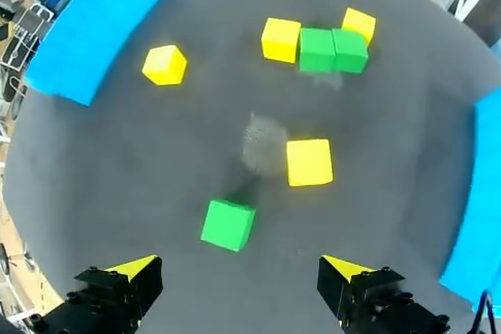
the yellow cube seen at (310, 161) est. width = 29 mm.
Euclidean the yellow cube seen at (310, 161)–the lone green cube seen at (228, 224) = 69 mm.
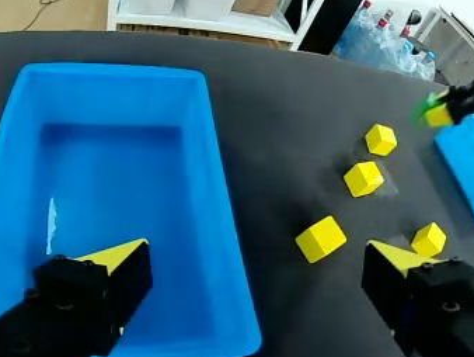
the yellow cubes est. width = 43 mm.
